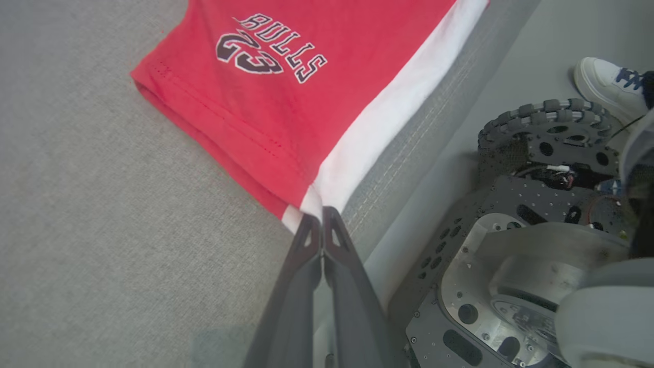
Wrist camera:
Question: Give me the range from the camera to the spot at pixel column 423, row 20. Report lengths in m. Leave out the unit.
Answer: 0.170

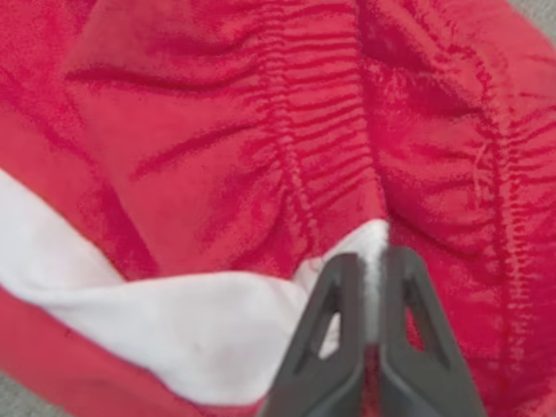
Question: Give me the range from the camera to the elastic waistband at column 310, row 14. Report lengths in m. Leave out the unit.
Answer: 0.112

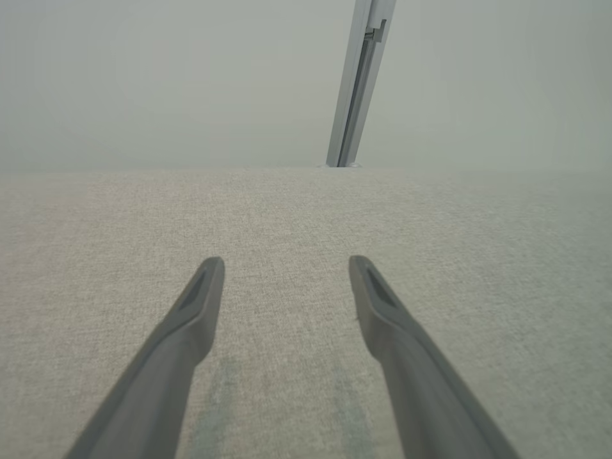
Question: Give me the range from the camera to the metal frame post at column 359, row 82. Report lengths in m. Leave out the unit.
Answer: 0.571

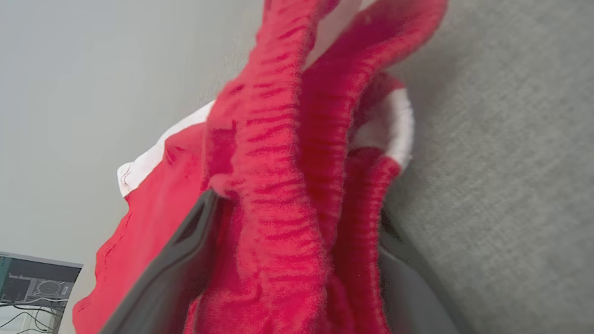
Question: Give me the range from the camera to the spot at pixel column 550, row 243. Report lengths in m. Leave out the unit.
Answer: 0.075

